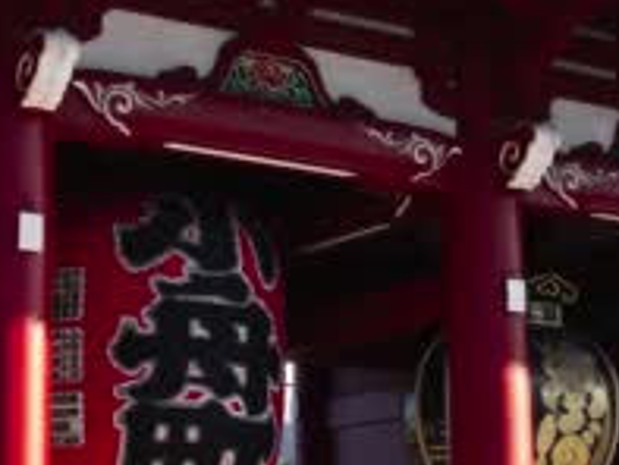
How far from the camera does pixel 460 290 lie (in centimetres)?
1066

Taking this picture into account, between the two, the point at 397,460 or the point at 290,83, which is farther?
the point at 397,460

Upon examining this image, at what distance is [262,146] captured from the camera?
10.0 metres

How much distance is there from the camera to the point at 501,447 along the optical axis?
1038 cm

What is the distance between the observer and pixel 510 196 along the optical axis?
35.6ft

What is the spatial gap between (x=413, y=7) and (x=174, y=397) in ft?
9.55

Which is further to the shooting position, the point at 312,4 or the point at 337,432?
the point at 337,432

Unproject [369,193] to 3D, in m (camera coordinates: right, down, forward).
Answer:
(0.38, -0.25, 11.38)

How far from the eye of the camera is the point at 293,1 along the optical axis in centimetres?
1044

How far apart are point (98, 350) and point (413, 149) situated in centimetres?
227

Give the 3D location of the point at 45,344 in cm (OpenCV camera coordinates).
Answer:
(-133, 56, 887)

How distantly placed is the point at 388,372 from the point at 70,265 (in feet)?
17.3

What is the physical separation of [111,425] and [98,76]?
1906mm

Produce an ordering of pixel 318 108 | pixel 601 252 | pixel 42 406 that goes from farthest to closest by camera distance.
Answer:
pixel 601 252 > pixel 318 108 > pixel 42 406

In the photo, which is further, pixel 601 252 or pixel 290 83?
pixel 601 252

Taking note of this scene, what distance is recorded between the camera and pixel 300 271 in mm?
13989

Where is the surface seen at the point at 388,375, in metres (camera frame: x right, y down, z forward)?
(0.65, 1.20, 14.94)

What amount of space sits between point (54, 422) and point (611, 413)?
13.8 feet

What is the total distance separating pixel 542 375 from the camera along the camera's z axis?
39.0 ft

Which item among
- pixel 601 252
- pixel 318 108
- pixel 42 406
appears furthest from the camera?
pixel 601 252

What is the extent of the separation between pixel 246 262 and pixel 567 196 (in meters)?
2.14

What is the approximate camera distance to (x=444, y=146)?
10.8m

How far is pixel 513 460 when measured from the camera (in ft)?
34.0
